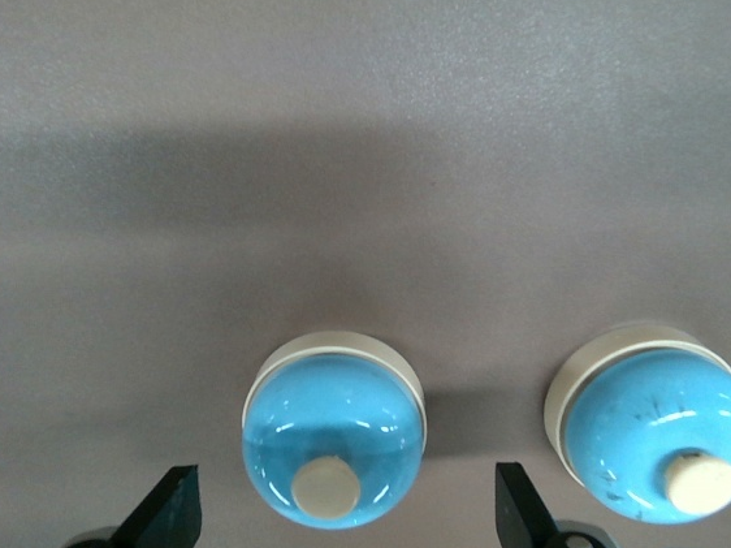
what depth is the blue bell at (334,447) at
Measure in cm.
14.1
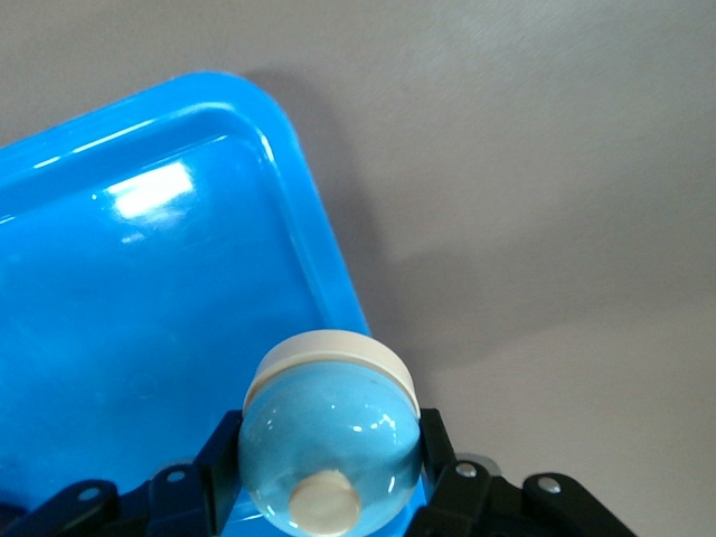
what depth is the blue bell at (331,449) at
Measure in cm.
11.8
